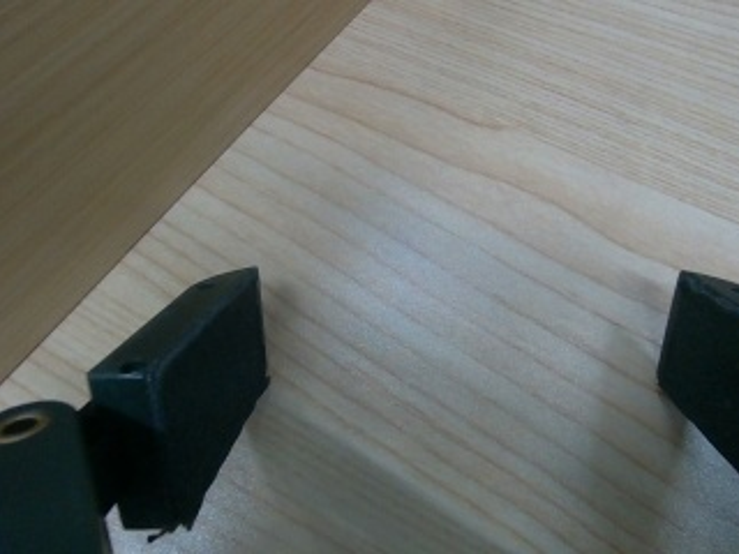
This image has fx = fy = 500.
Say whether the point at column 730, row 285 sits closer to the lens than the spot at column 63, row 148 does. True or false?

True.

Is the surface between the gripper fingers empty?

Yes, it's empty

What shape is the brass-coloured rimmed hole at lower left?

Round

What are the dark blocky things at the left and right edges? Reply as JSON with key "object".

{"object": "gripper fingers"}

